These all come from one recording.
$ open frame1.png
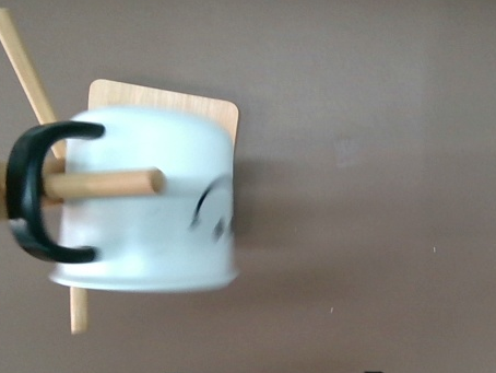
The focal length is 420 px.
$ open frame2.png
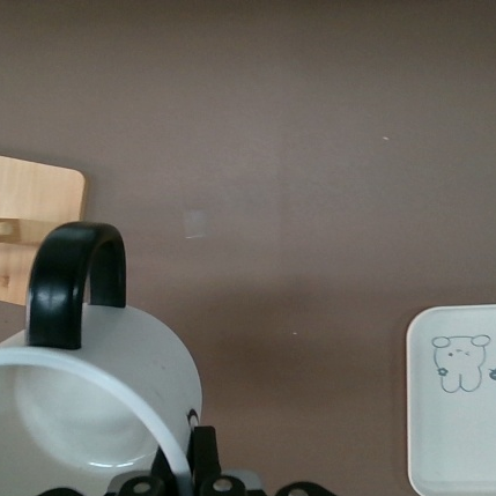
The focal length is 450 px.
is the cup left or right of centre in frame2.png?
Left
